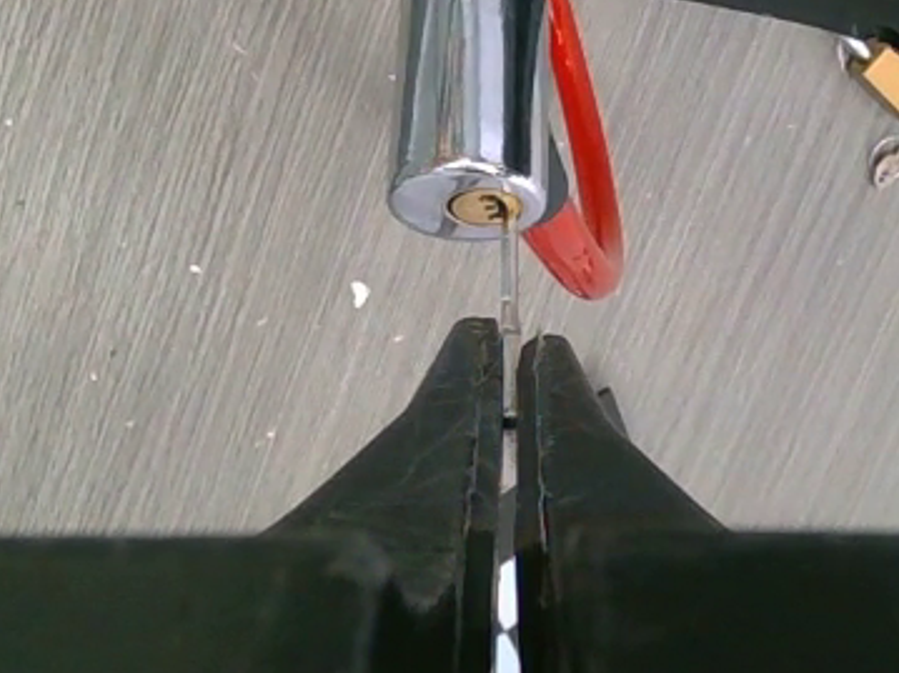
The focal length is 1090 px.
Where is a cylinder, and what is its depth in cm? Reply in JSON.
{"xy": [472, 181], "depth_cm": 16.0}
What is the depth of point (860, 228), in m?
0.54
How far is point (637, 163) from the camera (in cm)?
45.1
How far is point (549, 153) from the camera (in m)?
0.17
